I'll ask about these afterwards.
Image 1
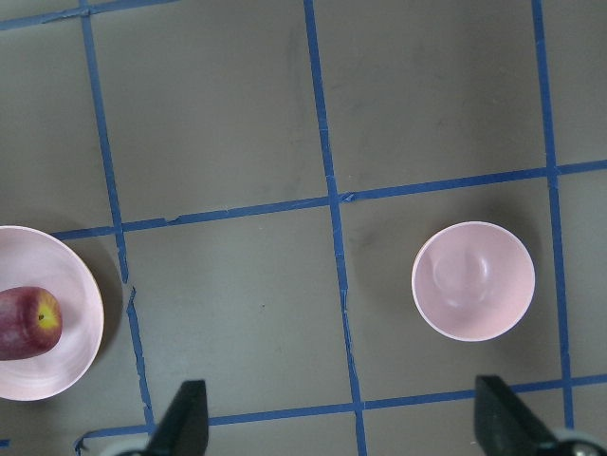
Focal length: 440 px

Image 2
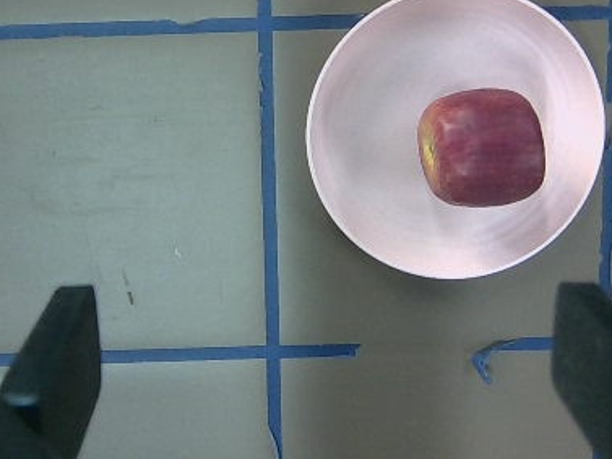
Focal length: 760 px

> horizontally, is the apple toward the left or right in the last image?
Right.
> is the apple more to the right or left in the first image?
Left.
